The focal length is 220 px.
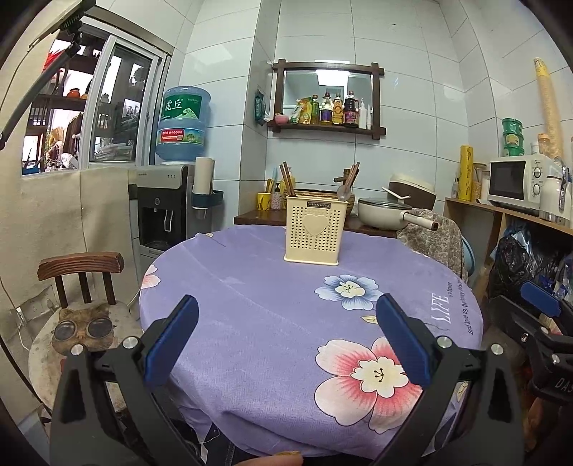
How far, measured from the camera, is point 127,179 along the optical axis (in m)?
0.872

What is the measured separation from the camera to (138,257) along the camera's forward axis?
99.3 cm

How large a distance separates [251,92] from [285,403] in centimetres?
130.6

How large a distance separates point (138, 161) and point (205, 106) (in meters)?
0.466

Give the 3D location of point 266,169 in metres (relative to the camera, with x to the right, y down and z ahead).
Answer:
(-0.136, -0.427, 1.468)

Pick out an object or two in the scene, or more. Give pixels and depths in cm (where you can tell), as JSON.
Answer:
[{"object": "purple flowered cloth", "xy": [272, 308], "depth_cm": 32.4}, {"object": "cream perforated utensil holder", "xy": [315, 233], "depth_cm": 50.7}, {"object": "pot", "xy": [385, 213], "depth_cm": 91.8}, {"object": "microwave", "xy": [516, 181]}, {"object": "cat cushion", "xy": [82, 323]}, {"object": "water dispenser", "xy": [168, 208]}]

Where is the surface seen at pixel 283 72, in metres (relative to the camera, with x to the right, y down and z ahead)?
(-0.019, -1.121, 1.262)

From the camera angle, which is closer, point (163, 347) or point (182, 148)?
point (163, 347)

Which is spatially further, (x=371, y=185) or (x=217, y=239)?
(x=371, y=185)

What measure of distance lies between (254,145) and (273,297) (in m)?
1.072

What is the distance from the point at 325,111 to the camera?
1212mm

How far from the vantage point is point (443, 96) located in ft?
3.474

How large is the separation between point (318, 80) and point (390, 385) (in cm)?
163.6

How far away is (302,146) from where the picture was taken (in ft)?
4.547

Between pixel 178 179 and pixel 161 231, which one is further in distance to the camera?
pixel 161 231

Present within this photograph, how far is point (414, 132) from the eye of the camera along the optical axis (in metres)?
1.195

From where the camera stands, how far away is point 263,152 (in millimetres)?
1391

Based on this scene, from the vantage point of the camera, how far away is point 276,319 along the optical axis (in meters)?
0.298
